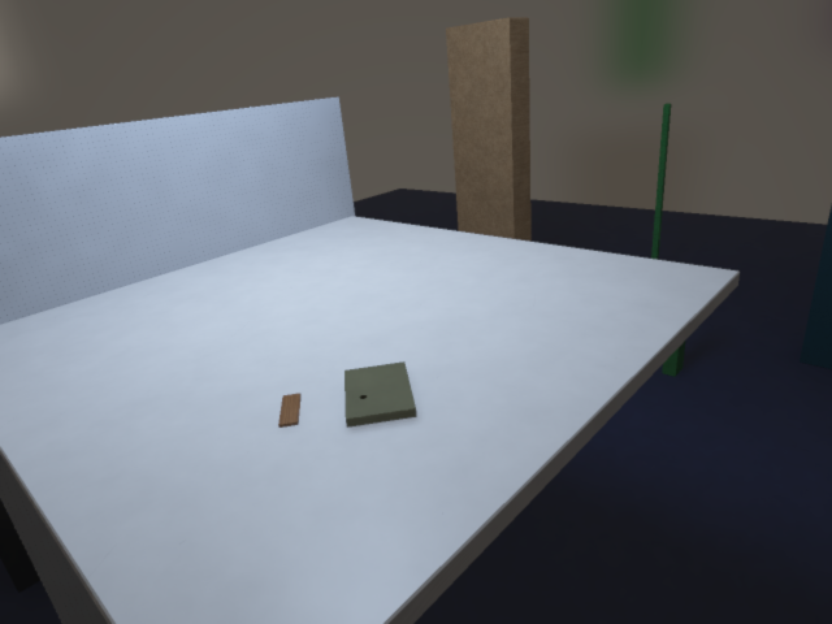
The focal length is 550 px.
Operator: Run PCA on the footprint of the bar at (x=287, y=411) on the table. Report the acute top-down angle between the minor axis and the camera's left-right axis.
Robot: 6°.
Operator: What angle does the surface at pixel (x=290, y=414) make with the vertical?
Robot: 90°.
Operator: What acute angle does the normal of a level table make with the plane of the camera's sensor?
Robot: 23°.
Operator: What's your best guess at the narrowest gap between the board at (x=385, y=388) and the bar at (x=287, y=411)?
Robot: 60 mm.
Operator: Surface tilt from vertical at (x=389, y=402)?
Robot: 90°.
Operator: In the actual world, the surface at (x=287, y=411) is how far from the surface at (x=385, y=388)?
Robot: 129 mm.
